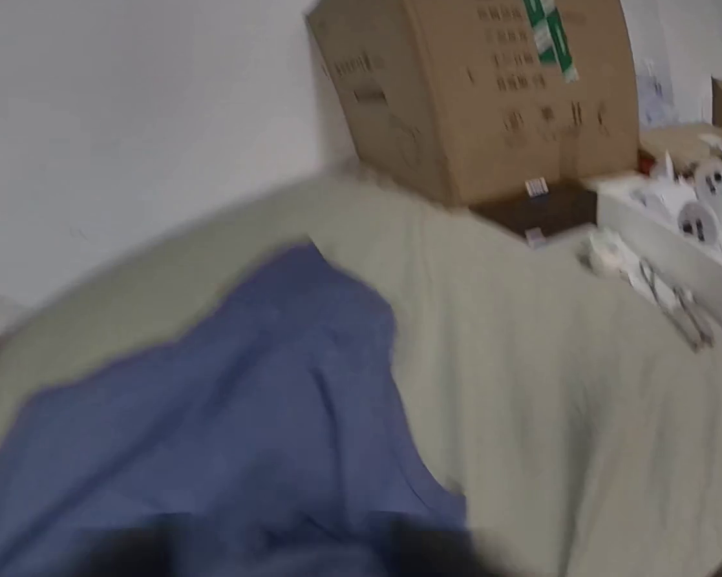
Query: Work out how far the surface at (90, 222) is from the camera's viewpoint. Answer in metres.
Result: 0.953m
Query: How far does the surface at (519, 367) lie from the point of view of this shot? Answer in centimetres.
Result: 31.7cm
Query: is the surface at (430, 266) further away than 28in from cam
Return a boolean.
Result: False
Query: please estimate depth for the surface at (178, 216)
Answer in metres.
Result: 1.052m
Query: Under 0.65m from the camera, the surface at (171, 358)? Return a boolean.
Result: True
